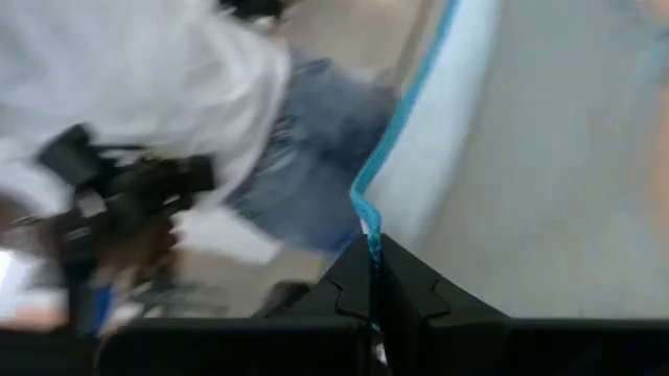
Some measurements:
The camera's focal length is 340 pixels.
Could you tell me how far apart the spot at column 622, row 103 and the spot at column 532, row 220 really are? In inches, please. Use a full sentence. -> Taking depth into account, the spot at column 622, row 103 and the spot at column 532, row 220 are 6 inches apart.
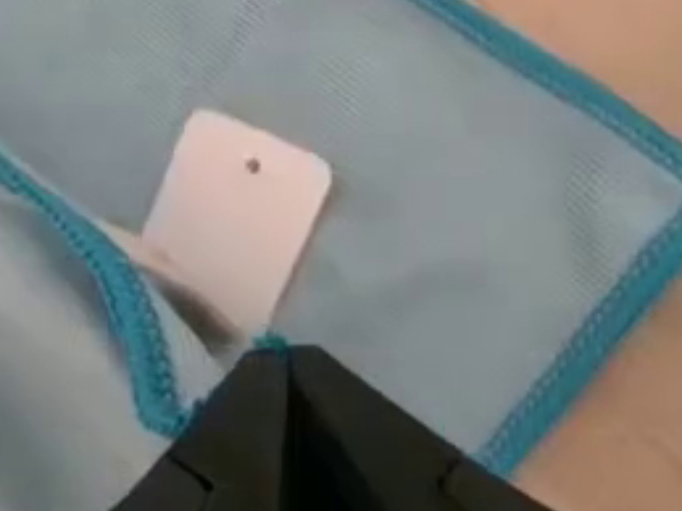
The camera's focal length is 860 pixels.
Could you tell me how far apart the spot at column 577, row 156 and the spot at column 298, row 267 really are? In inches, please. Use a full sentence. -> Taking depth into account, the spot at column 577, row 156 and the spot at column 298, row 267 are 2 inches apart.
